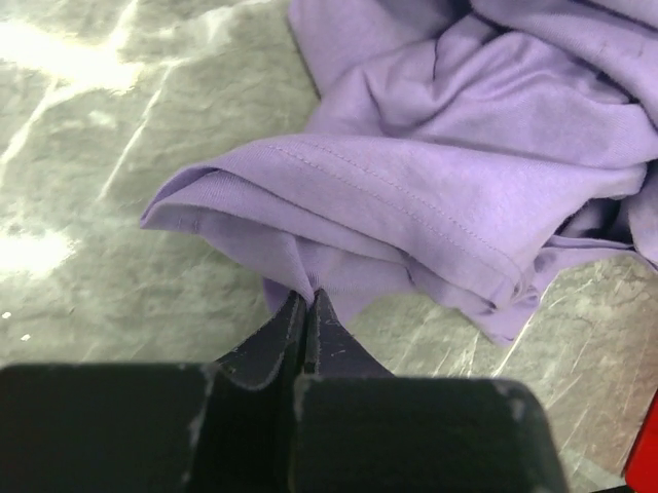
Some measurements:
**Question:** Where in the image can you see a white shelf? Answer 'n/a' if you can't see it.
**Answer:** n/a

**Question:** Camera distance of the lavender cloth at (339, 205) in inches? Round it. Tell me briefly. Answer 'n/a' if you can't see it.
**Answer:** The lavender cloth at (339, 205) appears at a camera distance of 6 inches.

